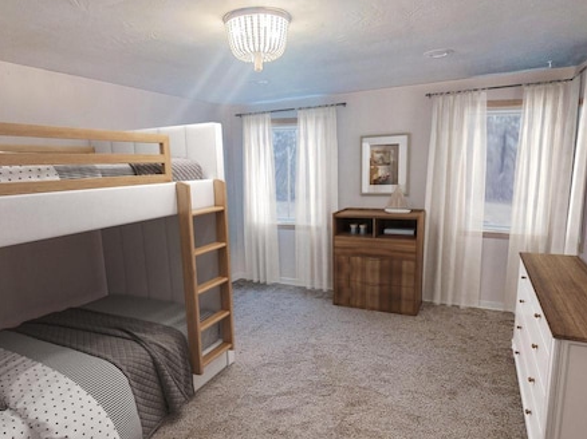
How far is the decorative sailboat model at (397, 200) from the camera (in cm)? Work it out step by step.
Edges: (397, 184), (397, 213)
Physical span ≈ 29.4 cm
Apparent span = 213 − 184 = 29 px
Focal length ≈ 410 px
Distance = focal length × physical span / apparent span = 410 × 29.4 / 29 = 415.7 cm
